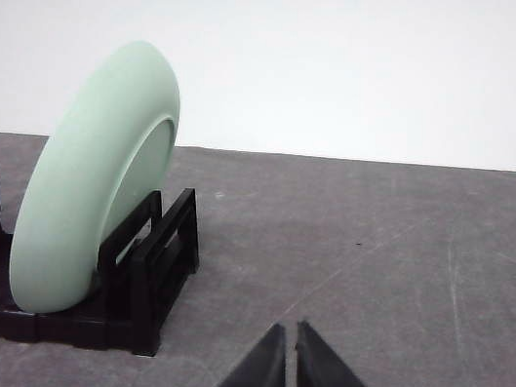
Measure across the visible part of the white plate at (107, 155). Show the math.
Physical size ≈ 17.0 cm
Edges: (16, 300), (167, 63)
Apparent size = √((167 - 16)² + (300 - 63)²) = 281 px
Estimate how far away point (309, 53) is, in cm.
63.8
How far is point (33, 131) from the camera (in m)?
0.713
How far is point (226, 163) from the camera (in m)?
0.655
